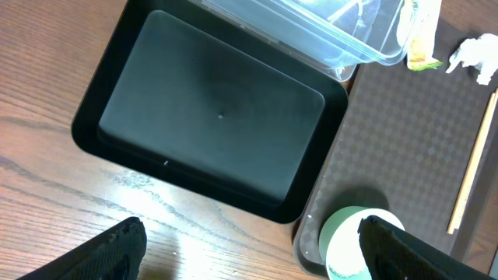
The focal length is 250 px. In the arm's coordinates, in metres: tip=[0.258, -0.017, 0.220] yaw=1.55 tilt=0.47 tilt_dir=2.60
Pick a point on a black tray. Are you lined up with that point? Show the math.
Black tray: at (208, 112)
Where the gripper would land: (205, 157)
Error right in the picture ≈ 0.003 m
Error up in the picture ≈ 0.056 m
Picture right, in the arm's axes = (cos(yaw), sin(yaw)) = (cos(1.55), sin(1.55)) = (0.021, 1.000)
Picture up, in the arm's axes = (-sin(yaw), cos(yaw)) = (-1.000, 0.021)
Move = error right * picture right + error up * picture up = 0.003 * (0.021, 1.000) + 0.056 * (-1.000, 0.021) = (-0.056, 0.004) m
Target = tip + move = (0.258, -0.017) + (-0.056, 0.004) = (0.202, -0.013) m
Length of the move = sqrt((-0.056)^2 + 0.004^2) = 0.056 m
Lined up (within 0.02 m)? 0.056 >= 0.02, so no
